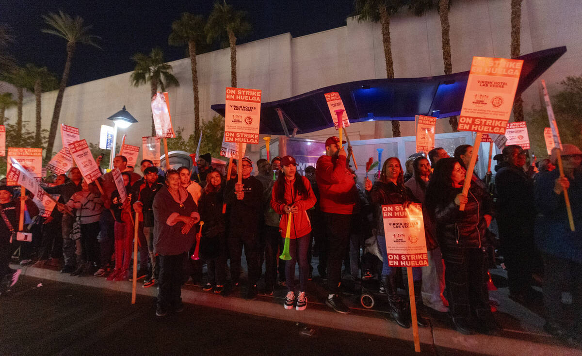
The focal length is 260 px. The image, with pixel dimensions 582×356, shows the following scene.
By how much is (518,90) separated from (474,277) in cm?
676

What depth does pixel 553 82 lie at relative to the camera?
15.0 metres

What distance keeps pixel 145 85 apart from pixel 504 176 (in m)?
30.0

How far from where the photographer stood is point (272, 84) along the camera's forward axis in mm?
21266

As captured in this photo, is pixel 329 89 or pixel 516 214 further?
pixel 329 89

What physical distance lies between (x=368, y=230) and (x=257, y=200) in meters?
1.92

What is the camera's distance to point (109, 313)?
396 cm

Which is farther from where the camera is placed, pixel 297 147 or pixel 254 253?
pixel 297 147

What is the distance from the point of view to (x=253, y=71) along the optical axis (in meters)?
22.2

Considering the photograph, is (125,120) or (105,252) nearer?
(105,252)

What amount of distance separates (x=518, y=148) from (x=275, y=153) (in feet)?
21.8

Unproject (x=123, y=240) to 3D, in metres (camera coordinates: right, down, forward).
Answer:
(-3.33, 1.25, 5.23)

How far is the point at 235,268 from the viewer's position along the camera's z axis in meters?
4.41

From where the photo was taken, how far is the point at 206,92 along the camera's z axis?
24.0m

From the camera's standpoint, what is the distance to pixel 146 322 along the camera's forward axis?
143 inches

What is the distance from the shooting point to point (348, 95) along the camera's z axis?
7824 mm

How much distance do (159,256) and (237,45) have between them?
76.7ft

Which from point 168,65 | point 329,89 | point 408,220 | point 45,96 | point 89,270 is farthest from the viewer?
point 45,96

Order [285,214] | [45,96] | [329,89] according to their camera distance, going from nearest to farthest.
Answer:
1. [285,214]
2. [329,89]
3. [45,96]

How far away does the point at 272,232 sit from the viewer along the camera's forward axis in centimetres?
466

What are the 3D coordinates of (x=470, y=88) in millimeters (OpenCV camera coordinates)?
(2027, -1012, 2973)

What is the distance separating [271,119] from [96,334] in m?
7.84

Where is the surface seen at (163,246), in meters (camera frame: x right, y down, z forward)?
(-1.84, 0.98, 3.79)
